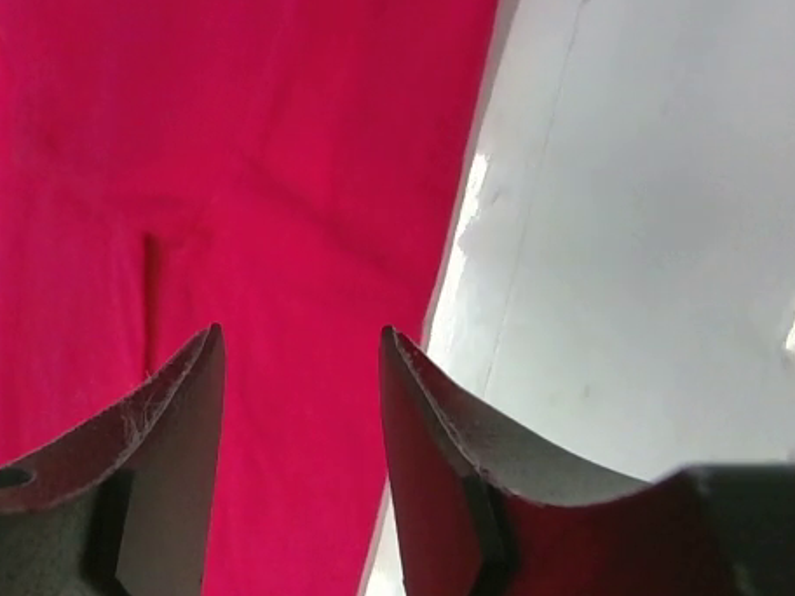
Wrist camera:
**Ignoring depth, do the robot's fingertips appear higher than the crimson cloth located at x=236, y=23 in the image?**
no

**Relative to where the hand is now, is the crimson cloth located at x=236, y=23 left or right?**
left

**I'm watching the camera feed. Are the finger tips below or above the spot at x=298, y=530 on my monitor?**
above

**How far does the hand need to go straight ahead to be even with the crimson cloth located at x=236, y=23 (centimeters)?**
12.8

